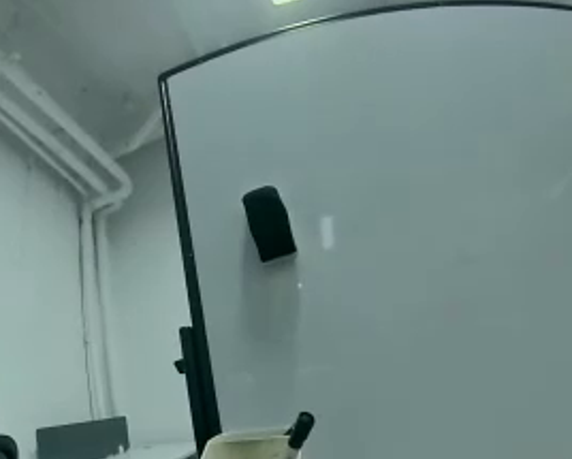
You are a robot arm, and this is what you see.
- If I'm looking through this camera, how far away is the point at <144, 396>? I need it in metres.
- 1.973 metres
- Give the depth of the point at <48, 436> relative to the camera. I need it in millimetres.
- 1091 millimetres
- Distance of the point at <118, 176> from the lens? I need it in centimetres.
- 239.7 centimetres
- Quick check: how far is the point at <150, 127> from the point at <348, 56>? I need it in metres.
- 2.337 metres
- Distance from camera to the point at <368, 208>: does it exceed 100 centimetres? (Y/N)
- N
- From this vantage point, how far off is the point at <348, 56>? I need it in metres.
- 0.624 metres
